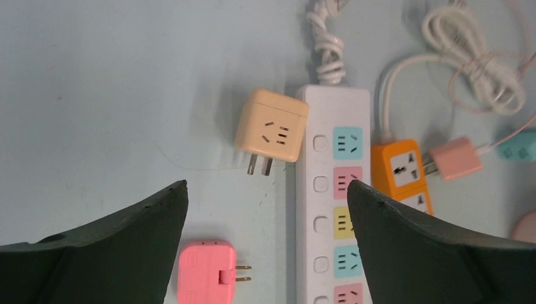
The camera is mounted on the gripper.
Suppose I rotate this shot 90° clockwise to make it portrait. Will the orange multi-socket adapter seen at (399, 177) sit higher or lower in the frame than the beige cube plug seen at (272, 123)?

Lower.

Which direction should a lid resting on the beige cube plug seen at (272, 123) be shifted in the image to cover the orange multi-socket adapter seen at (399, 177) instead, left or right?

Right.

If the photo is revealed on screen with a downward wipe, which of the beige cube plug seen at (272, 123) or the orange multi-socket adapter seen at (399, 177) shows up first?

The beige cube plug.

